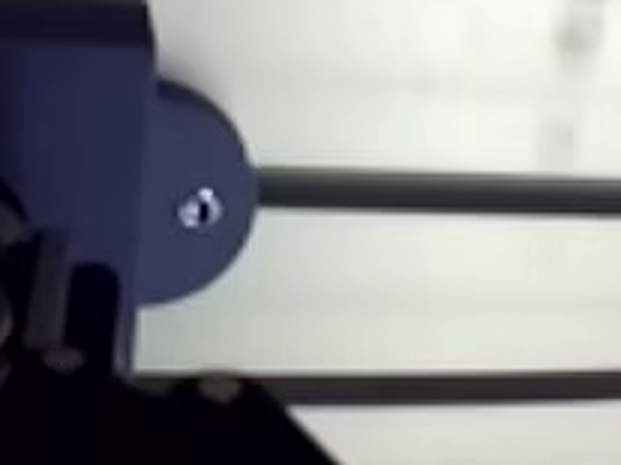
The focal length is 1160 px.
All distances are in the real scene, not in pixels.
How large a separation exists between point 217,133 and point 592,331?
105 mm

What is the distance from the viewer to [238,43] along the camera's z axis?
0.696ft

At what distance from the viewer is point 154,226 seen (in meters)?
0.21

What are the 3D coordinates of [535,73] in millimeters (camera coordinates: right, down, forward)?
(45, -31, 226)

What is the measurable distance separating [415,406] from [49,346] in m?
0.14

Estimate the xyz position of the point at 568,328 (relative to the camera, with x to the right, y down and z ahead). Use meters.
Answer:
(0.059, 0.022, 0.259)

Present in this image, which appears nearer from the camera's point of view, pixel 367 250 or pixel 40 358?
pixel 40 358

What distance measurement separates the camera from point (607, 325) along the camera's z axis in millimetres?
261

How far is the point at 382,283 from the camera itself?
0.24m

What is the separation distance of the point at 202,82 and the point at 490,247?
0.07 metres

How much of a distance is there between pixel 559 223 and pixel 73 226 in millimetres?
107

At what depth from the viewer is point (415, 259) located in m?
0.24

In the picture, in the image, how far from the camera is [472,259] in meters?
0.25

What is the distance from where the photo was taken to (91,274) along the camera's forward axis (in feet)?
0.55

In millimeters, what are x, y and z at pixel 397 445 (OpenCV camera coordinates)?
(21, 50, 268)

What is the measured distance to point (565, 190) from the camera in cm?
24.7

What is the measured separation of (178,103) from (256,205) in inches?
1.31

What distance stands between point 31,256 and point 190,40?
6.0 cm

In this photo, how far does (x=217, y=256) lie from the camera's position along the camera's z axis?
221mm
